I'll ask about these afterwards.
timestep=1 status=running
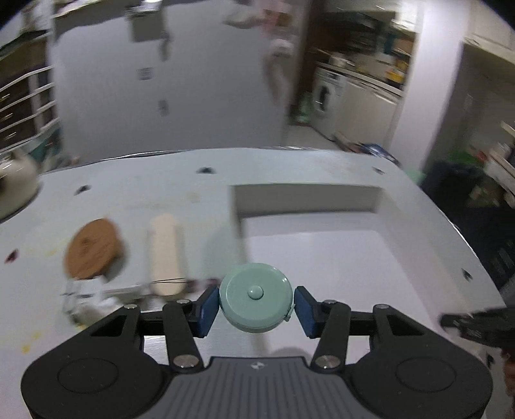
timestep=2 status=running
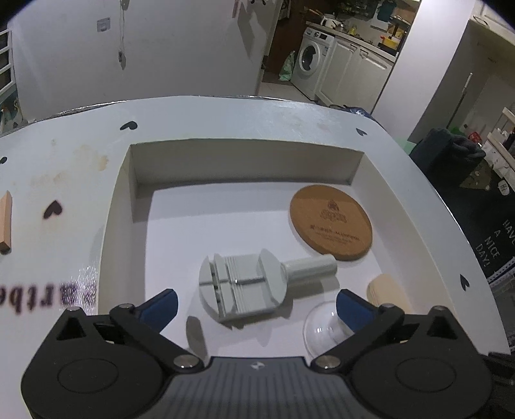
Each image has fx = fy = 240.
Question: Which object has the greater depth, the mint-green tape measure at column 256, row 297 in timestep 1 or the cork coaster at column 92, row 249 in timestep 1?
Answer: the cork coaster

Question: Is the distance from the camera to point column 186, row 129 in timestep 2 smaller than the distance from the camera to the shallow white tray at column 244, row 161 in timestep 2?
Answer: no

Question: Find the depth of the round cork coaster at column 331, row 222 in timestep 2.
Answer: ~24.2 centimetres

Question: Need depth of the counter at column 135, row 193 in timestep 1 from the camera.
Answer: ~38.5 centimetres

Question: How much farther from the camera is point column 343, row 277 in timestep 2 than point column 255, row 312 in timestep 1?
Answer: 8.6 centimetres

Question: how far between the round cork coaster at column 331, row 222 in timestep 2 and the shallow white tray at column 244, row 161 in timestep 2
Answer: ~11.2 centimetres

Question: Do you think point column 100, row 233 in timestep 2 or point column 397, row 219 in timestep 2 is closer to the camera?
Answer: point column 100, row 233 in timestep 2

